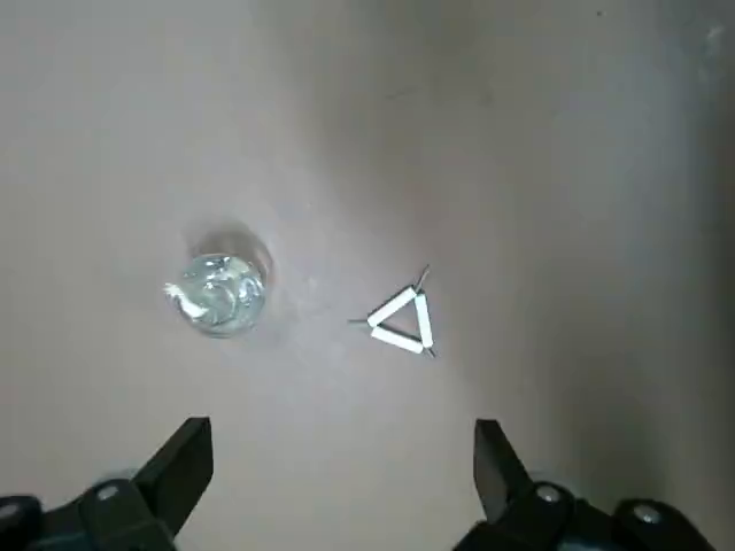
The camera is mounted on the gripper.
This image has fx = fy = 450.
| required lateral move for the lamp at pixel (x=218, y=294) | left |
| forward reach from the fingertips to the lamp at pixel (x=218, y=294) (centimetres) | 22 |
